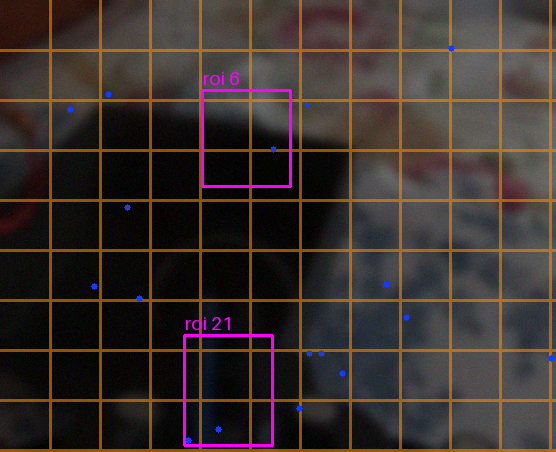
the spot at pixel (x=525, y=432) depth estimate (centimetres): 17
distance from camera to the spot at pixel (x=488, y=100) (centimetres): 85
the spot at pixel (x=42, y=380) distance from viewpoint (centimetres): 16
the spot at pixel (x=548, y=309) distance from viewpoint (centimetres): 21
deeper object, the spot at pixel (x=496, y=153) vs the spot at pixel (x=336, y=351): spot at pixel (x=496, y=153)
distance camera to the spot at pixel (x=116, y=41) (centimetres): 93
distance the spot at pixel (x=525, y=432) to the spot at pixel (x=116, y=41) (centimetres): 99
